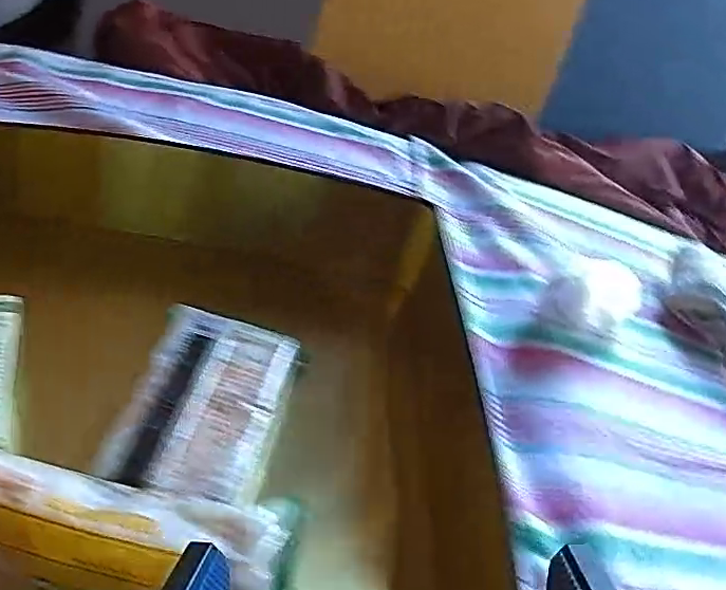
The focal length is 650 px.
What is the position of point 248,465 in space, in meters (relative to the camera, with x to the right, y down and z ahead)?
(-0.036, 0.053, 0.197)

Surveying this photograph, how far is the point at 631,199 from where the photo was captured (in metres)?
0.558

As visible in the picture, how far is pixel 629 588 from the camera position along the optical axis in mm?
220

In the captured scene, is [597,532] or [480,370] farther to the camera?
[597,532]

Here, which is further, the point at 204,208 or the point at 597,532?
the point at 204,208

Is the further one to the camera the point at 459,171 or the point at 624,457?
the point at 459,171

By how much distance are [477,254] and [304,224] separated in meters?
0.132

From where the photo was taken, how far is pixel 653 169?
0.674 m

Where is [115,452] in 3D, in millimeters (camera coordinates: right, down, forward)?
(-75, 46, 183)

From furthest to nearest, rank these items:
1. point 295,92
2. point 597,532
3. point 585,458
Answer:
point 295,92 > point 585,458 > point 597,532

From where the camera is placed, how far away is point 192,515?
15.4 centimetres

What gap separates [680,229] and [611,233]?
135 mm

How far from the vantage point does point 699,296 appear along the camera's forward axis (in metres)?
0.401

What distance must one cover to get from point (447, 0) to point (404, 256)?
739 mm

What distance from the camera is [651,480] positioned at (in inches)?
10.88

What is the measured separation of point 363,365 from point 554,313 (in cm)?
11.6

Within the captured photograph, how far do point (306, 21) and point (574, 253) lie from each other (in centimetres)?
65.0

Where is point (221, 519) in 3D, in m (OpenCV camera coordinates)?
(-0.036, 0.056, 0.155)

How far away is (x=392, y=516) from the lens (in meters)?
0.224

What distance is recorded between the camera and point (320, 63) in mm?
567

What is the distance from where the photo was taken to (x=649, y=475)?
27.9cm

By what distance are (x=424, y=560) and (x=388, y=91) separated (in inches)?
33.72

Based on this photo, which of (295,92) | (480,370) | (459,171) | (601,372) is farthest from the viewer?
(295,92)
